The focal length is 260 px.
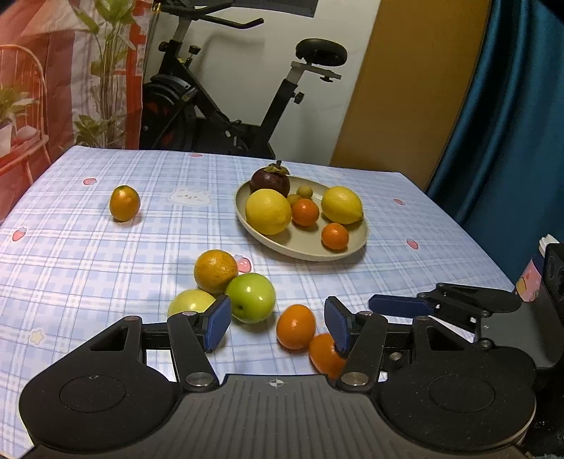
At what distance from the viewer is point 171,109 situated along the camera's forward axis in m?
1.023

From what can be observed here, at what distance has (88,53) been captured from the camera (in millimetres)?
549

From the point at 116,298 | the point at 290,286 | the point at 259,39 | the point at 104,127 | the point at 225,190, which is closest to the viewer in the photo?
the point at 116,298

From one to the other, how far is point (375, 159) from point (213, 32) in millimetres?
1093

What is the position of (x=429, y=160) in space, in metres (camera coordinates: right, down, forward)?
(0.459, -0.229, 0.659)

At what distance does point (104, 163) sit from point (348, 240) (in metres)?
0.448

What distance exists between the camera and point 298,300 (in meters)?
0.275

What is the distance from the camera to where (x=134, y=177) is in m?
0.384

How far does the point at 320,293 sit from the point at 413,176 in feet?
1.991

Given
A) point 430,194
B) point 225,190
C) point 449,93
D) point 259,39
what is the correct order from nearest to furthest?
point 225,190, point 449,93, point 430,194, point 259,39

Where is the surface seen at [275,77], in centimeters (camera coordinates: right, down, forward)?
(0.0, -80.0, 113.6)

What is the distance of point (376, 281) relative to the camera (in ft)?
1.055

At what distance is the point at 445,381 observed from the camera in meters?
0.051

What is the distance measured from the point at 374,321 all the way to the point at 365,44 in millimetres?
1346

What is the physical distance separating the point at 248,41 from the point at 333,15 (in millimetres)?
444

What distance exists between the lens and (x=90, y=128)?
2.413 ft

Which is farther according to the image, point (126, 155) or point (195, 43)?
point (195, 43)

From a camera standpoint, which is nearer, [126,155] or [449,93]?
[126,155]

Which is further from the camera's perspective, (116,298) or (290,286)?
(290,286)

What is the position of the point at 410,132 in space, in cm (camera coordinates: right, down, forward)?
(38.4, -29.7, 63.3)

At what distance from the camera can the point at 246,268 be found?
292 millimetres

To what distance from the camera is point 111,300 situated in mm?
213

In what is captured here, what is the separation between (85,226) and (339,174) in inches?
19.97
